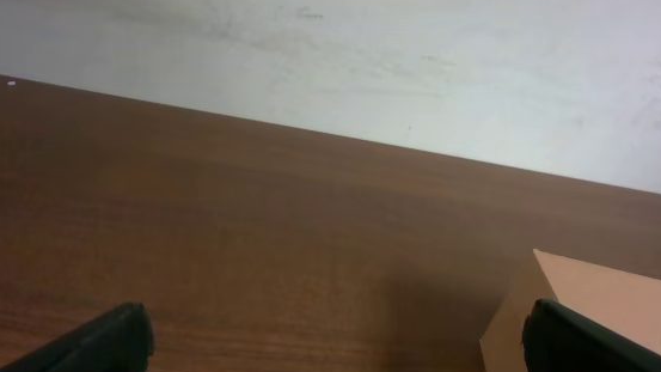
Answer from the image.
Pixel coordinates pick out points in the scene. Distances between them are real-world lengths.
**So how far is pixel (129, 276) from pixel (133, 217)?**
approximately 8.0 cm

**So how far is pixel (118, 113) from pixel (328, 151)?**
approximately 29.8 cm

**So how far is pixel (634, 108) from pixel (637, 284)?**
approximately 47.8 cm

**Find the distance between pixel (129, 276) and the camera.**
approximately 31.1 cm

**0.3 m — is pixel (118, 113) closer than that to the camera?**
no

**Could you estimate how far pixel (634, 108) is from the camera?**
approximately 59.1 cm

